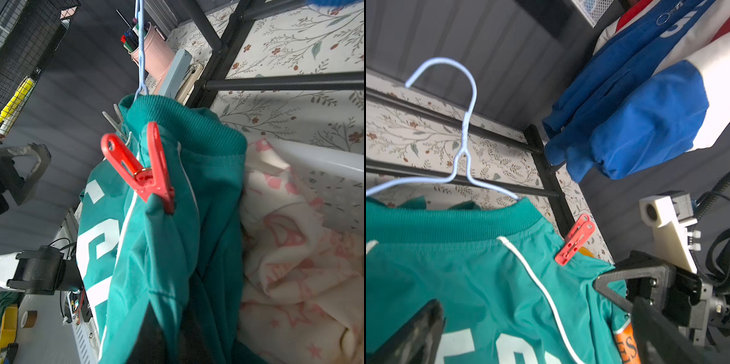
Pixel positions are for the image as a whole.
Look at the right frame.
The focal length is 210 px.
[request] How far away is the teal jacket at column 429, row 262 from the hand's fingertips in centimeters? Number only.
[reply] 11.7
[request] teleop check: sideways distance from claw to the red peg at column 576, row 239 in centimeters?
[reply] 4.4 to the right
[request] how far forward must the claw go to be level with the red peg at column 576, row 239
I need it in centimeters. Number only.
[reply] 11.8
